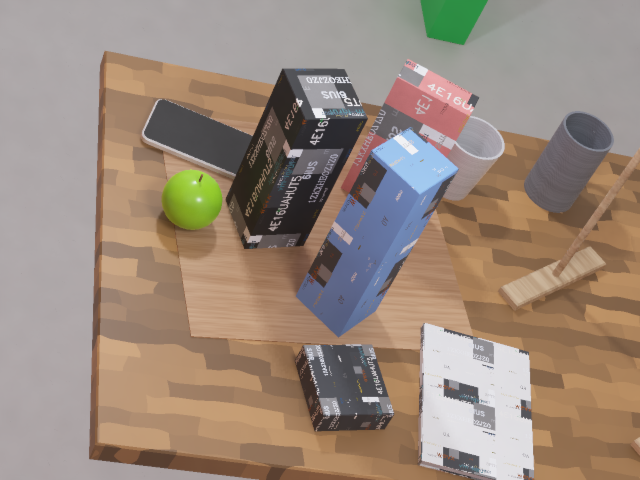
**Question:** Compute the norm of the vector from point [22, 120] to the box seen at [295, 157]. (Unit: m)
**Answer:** 1.45 m

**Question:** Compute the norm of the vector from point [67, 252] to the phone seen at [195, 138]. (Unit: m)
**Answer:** 1.05 m

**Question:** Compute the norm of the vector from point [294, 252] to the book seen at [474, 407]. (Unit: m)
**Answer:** 0.26 m

